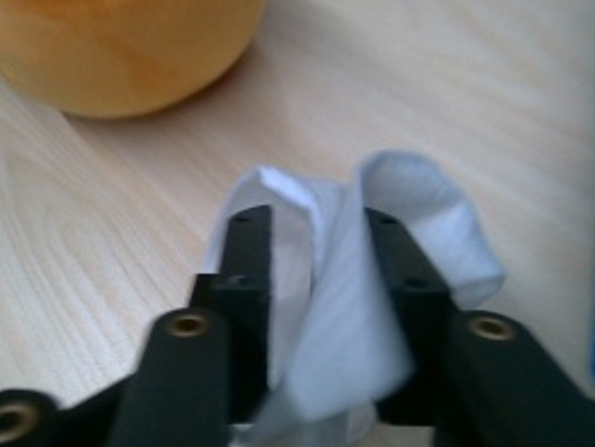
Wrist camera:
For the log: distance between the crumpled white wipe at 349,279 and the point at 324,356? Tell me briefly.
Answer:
They're about 1.3 cm apart.
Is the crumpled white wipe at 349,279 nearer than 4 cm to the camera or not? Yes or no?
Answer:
No.
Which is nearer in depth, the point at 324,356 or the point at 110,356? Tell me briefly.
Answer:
Closer: the point at 324,356
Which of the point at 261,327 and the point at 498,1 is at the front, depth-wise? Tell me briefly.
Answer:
Pretty sure it's the point at 261,327.
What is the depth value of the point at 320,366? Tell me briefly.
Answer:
It's 7.6 cm away.
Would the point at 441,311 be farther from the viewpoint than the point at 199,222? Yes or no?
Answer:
No.
